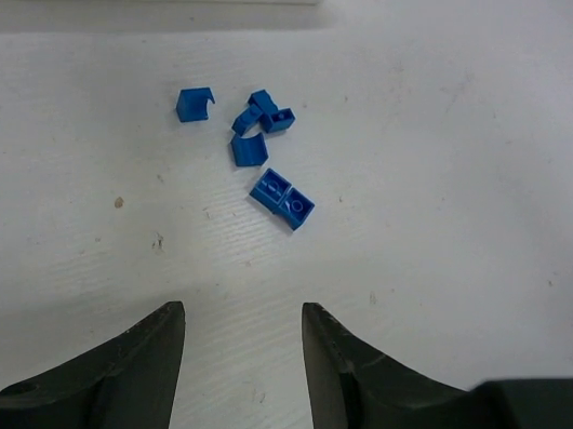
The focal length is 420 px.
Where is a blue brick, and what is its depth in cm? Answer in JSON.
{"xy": [274, 186], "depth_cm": 22.7}
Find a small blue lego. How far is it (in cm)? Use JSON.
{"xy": [191, 105], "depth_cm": 21.8}
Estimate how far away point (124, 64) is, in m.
0.223
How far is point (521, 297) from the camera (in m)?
0.278
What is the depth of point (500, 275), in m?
0.277
